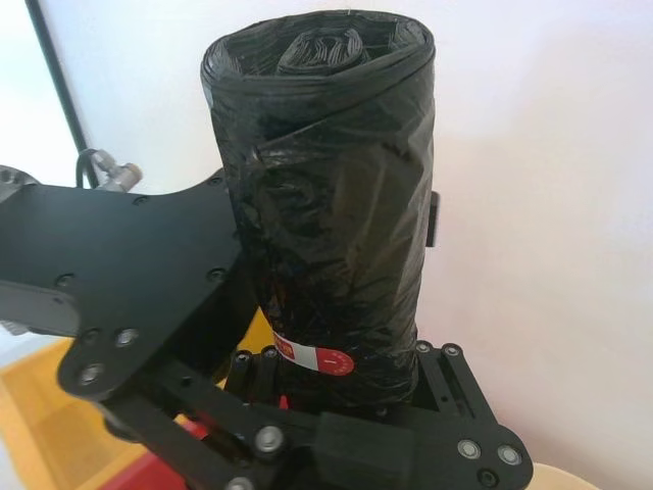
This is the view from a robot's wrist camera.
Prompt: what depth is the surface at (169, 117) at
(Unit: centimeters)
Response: The camera is 48.3 centimeters from the surface at (169, 117).

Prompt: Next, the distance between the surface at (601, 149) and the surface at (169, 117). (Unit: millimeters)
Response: Around 448 millimeters.

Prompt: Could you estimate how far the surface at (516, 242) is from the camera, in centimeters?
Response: That's 24.6 centimeters.

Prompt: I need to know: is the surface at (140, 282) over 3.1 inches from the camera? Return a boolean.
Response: True

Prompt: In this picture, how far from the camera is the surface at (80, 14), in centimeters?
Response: About 54.7 centimeters.

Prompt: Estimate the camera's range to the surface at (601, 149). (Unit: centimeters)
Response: Estimated at 19.5 centimeters.

